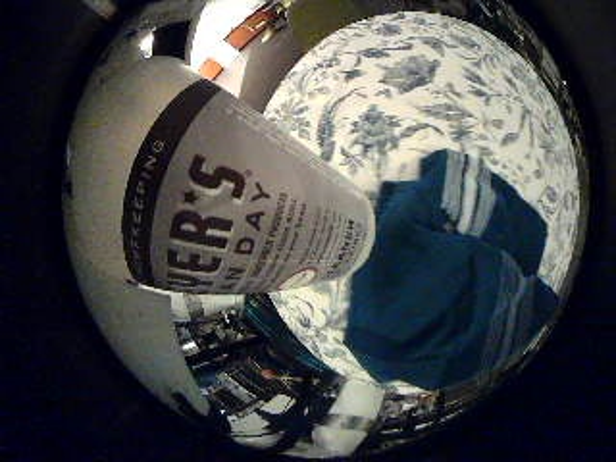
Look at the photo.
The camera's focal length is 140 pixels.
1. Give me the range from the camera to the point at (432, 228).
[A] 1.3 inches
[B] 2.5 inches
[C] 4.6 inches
C
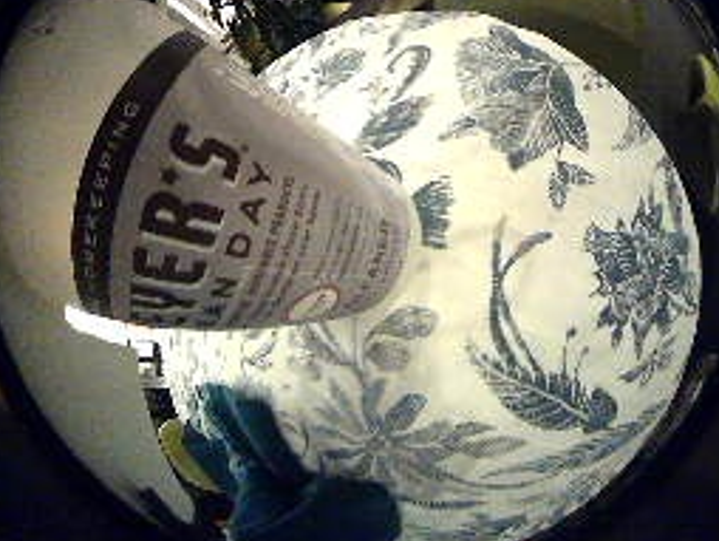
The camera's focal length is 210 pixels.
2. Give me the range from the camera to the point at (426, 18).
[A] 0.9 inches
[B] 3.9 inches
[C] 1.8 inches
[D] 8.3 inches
B
